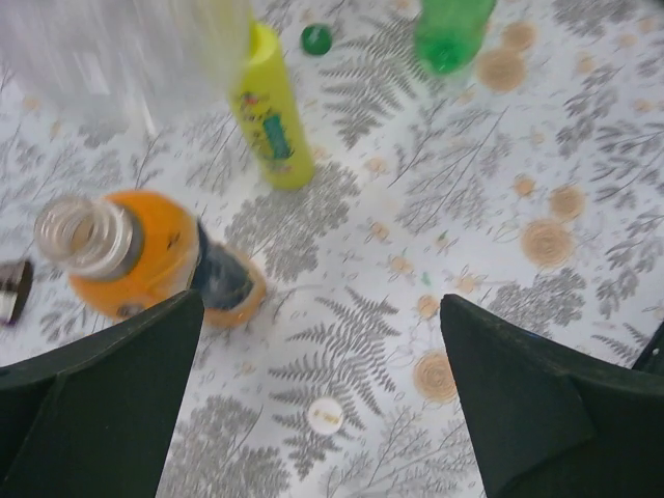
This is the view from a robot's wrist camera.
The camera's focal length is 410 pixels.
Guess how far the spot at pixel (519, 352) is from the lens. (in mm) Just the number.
91
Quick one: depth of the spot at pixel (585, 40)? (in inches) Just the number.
15.2
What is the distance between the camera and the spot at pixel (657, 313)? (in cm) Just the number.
32.9
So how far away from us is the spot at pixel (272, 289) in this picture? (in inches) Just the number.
14.1
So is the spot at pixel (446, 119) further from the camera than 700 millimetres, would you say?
No
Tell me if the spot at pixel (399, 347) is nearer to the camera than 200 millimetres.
No
